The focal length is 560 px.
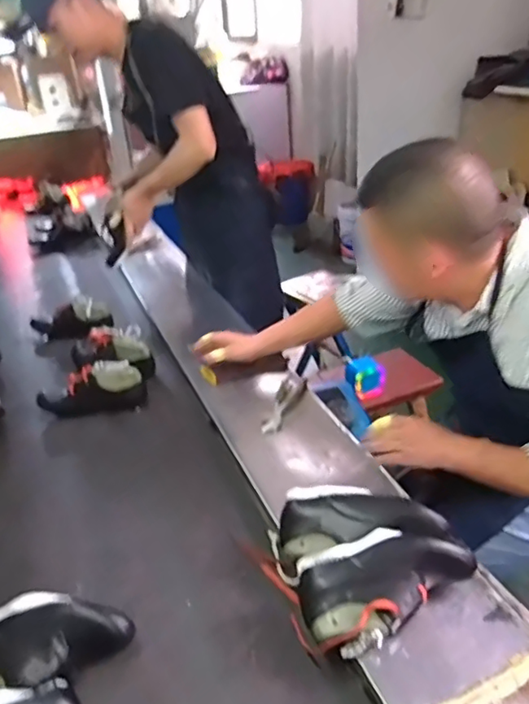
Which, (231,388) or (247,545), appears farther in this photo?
(231,388)

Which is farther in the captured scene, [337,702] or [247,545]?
[247,545]

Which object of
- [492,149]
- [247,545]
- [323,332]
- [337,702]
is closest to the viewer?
[337,702]

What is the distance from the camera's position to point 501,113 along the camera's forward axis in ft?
6.99

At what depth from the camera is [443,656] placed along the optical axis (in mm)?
716

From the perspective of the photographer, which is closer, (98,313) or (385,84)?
(98,313)

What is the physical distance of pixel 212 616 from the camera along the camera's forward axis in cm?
80.7

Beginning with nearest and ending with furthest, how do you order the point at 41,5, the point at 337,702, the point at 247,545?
1. the point at 337,702
2. the point at 247,545
3. the point at 41,5

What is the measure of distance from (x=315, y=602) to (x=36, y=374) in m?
0.97

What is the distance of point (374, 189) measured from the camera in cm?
79.9

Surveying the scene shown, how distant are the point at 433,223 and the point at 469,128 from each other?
1744 mm

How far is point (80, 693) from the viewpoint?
709 mm

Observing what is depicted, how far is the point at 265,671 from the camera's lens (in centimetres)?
74.4

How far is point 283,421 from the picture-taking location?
1141 mm

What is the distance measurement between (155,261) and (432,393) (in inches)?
43.70

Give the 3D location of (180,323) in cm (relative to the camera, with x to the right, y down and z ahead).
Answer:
(-30.5, -10.4, 203.6)

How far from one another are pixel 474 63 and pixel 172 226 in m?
1.32

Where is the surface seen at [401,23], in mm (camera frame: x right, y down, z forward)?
(518, -1241, 2128)

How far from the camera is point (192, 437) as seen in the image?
1182 mm

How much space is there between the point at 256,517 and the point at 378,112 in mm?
2035

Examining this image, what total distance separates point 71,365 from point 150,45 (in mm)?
828

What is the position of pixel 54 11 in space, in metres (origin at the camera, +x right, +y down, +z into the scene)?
(-0.518, -0.838, 1.386)

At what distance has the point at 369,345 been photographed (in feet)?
6.59
